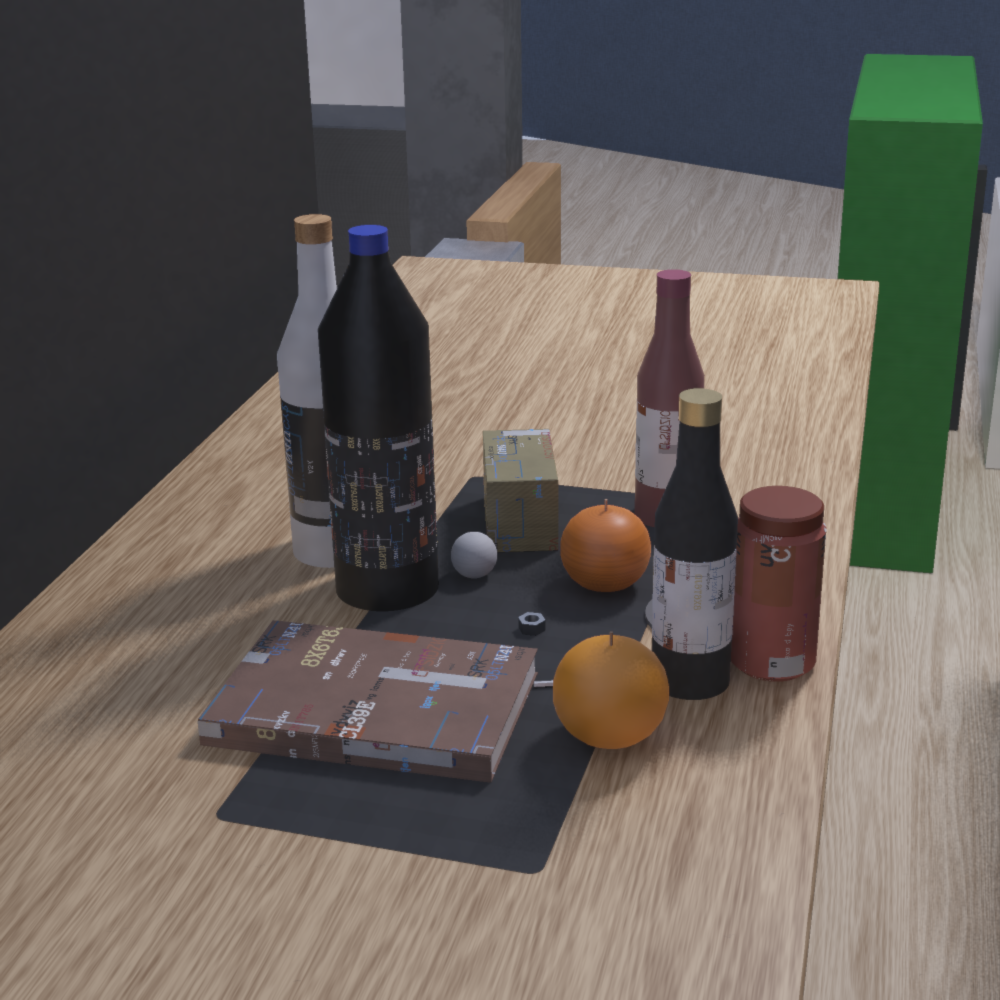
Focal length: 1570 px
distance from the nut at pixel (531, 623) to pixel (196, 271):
0.8 m
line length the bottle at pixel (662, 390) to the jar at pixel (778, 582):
0.3 m
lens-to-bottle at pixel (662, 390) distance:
1.4 m
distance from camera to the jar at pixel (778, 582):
1.2 m
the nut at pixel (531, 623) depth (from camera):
1.3 m
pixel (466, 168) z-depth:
3.0 m
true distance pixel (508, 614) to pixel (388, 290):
0.3 m
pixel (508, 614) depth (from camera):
1.3 m
